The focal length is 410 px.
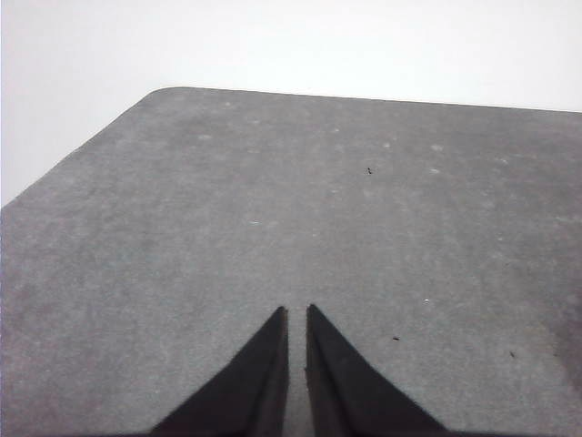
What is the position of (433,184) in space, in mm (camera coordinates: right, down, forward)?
(148, -38, 454)

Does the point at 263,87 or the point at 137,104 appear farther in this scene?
the point at 263,87

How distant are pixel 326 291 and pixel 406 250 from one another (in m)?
0.09

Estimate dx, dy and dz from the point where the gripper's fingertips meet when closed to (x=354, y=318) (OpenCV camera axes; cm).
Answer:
(3.7, 3.8, 16.0)

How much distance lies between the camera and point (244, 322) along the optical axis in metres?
0.28

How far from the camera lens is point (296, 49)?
67.2cm

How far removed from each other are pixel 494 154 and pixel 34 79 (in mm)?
738

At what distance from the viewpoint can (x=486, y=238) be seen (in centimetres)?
37.0

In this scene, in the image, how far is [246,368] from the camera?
0.09m

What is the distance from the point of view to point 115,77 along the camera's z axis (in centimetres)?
70.5

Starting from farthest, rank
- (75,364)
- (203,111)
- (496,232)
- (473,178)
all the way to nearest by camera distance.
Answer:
(203,111), (473,178), (496,232), (75,364)

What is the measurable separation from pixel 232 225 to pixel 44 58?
1.812 feet

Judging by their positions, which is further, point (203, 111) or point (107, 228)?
point (203, 111)

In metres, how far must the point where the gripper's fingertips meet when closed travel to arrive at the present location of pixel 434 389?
0.16

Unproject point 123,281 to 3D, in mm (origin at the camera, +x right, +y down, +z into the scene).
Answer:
(-128, 46, 304)

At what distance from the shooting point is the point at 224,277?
31.3cm

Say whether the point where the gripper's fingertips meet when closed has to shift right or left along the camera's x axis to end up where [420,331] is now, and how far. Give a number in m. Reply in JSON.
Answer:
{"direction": "right", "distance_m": 0.080}

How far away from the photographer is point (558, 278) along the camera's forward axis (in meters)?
0.33

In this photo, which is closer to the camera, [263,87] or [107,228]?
[107,228]

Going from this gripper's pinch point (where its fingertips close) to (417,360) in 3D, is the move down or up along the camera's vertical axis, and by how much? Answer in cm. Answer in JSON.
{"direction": "down", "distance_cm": 5.7}

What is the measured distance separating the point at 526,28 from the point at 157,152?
580 millimetres

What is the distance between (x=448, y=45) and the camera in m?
0.66

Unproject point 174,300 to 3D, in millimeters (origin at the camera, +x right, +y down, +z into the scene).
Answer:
(-87, 57, 289)

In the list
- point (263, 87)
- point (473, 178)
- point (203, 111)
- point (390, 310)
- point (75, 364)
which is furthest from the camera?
point (263, 87)

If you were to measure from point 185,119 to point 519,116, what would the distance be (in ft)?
1.69

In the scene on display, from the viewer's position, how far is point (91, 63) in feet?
2.27

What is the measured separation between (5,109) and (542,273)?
2.801 feet
